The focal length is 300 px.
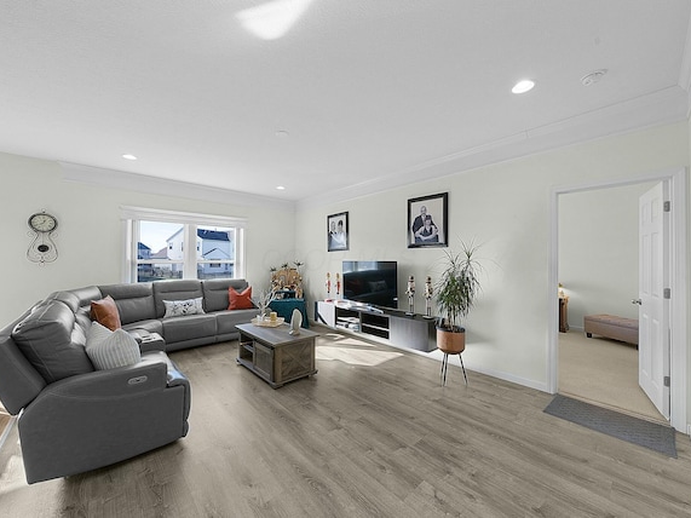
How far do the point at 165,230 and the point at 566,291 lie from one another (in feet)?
24.2

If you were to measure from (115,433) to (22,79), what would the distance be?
2.54 metres

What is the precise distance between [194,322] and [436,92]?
4.06 meters

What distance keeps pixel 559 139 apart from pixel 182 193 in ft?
17.2

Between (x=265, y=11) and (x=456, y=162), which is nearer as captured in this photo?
(x=265, y=11)

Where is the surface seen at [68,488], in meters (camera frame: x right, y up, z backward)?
(-1.58, -1.30, -1.64)

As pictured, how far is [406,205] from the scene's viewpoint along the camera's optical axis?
14.2 feet

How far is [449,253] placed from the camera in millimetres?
3793

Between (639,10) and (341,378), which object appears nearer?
(639,10)

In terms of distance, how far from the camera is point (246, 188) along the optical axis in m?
5.24

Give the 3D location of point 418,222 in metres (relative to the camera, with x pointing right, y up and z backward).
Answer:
(0.99, 0.51, -4.13)

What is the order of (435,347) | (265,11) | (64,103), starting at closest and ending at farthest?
(265,11)
(64,103)
(435,347)

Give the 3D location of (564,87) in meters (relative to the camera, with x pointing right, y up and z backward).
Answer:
(1.63, 1.28, -2.27)

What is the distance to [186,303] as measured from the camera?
14.7 feet

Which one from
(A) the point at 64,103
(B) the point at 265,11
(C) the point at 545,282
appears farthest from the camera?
(C) the point at 545,282

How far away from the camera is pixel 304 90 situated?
7.38ft

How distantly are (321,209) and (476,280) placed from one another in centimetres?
331

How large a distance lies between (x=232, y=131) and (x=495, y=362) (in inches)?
147

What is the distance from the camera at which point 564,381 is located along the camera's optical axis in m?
3.24

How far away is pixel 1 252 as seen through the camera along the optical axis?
3542 millimetres

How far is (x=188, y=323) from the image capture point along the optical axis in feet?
13.5

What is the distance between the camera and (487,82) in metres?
2.19

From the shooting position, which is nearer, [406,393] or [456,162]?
[406,393]
